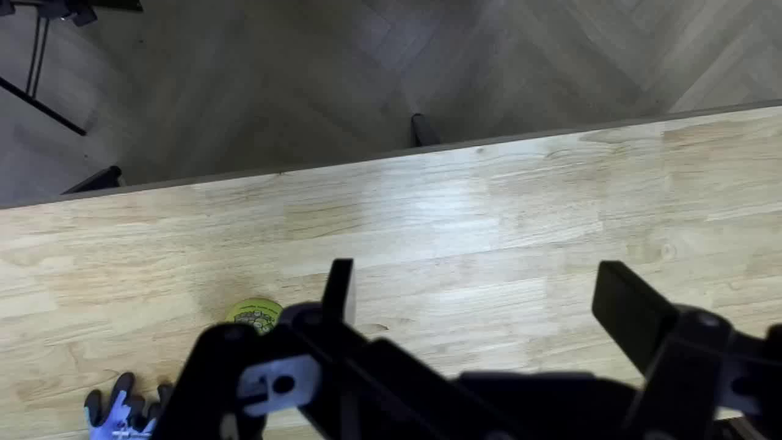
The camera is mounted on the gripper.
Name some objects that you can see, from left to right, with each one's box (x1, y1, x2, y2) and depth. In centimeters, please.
1. black metal stand: [62, 166, 122, 194], 111.3 cm
2. black metal stand: [411, 113, 441, 147], 105.3 cm

